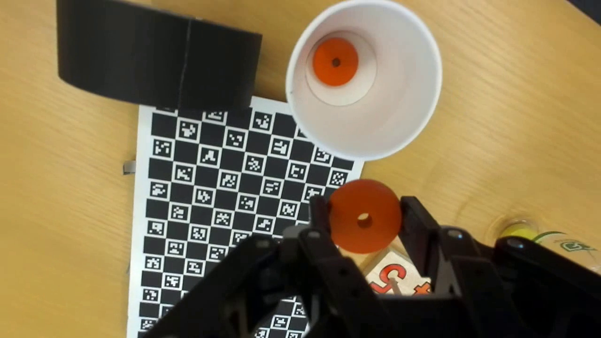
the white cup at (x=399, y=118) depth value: 0.231 m
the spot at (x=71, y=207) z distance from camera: 0.338 m
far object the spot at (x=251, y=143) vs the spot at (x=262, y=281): The spot at (x=251, y=143)
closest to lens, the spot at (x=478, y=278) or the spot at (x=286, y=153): The spot at (x=478, y=278)
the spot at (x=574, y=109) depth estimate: 0.311 m
